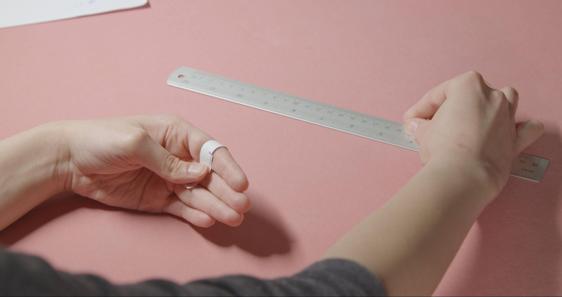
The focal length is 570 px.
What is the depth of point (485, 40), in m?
0.515
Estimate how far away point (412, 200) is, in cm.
31.6
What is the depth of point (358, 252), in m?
0.292
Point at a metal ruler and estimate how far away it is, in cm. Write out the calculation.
Pixel: (322, 114)
Edge pixels: (170, 75), (544, 171)
Apparent size = √((544 − 170)² + (171 − 75)²) = 386 px
Actual size ≈ 31.0 cm
Depth = focal length × actual size ÷ apparent size = 570 × 31.0 ÷ 386 = 45.8 cm
